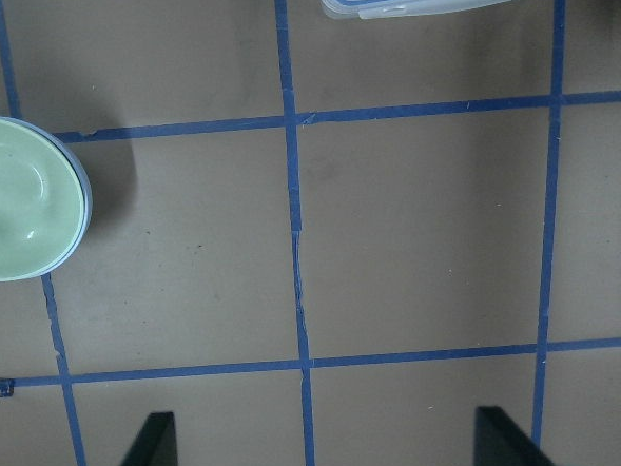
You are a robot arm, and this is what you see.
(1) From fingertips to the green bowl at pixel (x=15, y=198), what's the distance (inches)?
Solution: About 15.4 inches straight-line.
